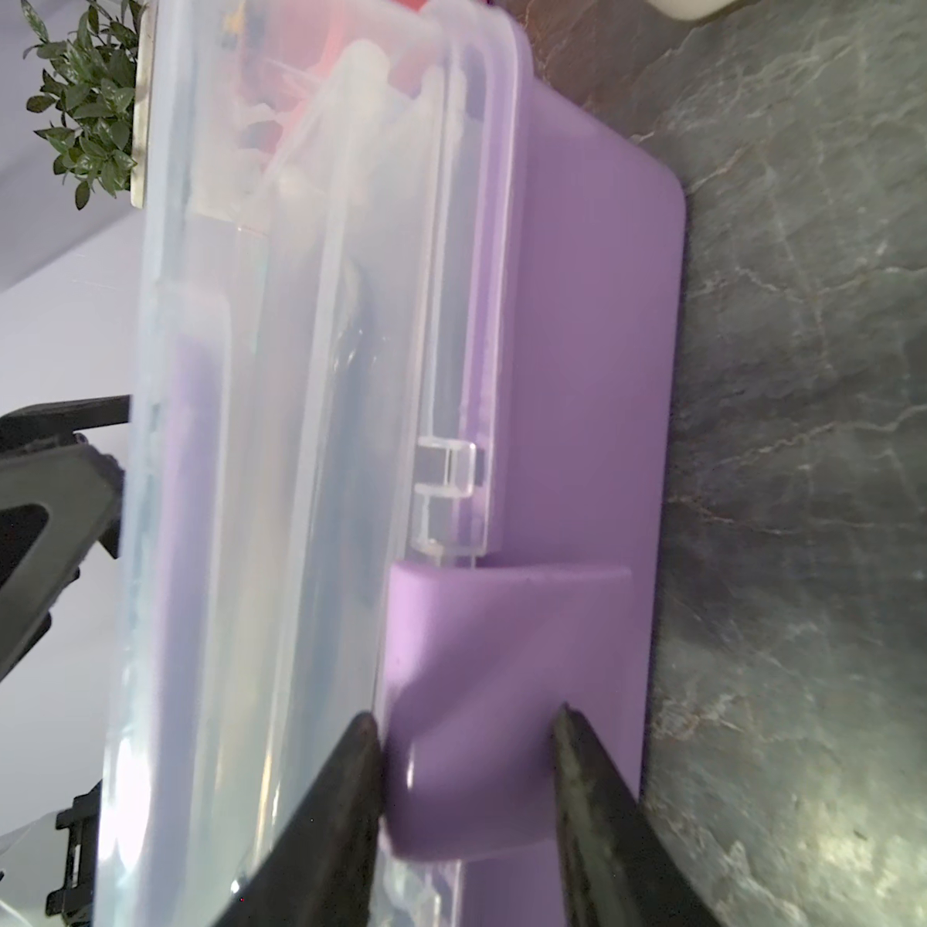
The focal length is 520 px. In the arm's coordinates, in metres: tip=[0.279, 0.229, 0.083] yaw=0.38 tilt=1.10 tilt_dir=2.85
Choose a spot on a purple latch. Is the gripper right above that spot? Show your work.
Purple latch: at (504, 642)
Where the gripper would land: (701, 685)
Gap right in the image: about 0.011 m, after correcting for the viewing angle (in raw pixels, the point is left of the landing spot)
Gap up in the image: about 0.019 m
Image right, in the arm's axes = (cos(yaw), sin(yaw)) = (cos(0.38), sin(0.38)) = (0.929, 0.371)
Image up, in the arm's axes = (-sin(yaw), cos(yaw)) = (-0.371, 0.929)
Move = gap right * image right + gap up * image up = 0.011 * (0.929, 0.371) + 0.019 * (-0.371, 0.929) = (0.003, 0.022) m
Target = tip + move = (0.279, 0.229) + (0.003, 0.022) = (0.282, 0.251) m
Length of the move = sqrt(0.003^2 + 0.022^2) = 0.022 m
Lined up (within 0.02 m)? 0.022 >= 0.02, so no
